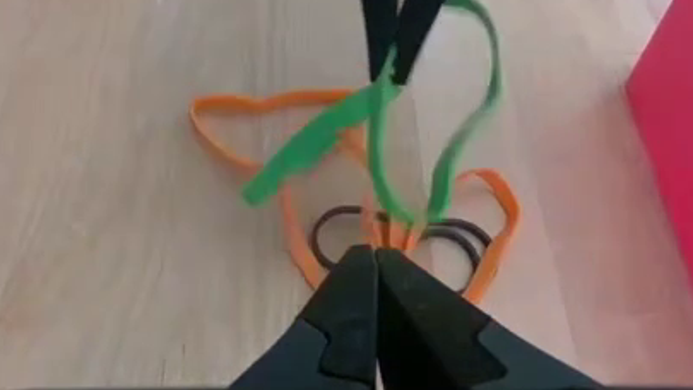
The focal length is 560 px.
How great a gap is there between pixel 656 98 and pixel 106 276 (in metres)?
0.231

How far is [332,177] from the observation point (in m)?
0.213

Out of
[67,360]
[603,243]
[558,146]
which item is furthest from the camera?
[558,146]

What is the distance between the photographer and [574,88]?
0.870ft

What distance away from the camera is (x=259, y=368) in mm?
62

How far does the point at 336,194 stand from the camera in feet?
0.687

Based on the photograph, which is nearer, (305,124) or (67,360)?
(67,360)

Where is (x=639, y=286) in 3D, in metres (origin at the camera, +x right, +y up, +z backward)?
(0.108, -0.034, -0.212)

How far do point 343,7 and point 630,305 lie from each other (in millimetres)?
178

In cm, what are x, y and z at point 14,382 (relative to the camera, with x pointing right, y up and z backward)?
(-9.6, -5.4, -15.6)

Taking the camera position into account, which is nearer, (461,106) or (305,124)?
(305,124)

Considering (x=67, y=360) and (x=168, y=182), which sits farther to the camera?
(x=168, y=182)

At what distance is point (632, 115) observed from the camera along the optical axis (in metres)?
0.262

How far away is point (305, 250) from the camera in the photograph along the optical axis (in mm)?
193

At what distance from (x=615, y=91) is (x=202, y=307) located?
0.214 metres

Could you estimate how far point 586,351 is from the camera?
7.64 inches

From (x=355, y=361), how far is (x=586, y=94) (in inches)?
9.34

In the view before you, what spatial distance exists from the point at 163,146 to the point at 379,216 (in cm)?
8.5

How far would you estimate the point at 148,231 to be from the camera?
0.616 feet

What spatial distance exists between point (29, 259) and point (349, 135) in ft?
0.404

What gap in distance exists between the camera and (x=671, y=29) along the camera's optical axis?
23.5cm

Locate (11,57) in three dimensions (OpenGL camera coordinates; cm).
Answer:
(-13.7, 5.6, -21.7)

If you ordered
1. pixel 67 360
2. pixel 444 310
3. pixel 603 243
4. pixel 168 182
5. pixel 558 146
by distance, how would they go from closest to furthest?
pixel 444 310 < pixel 67 360 < pixel 168 182 < pixel 603 243 < pixel 558 146
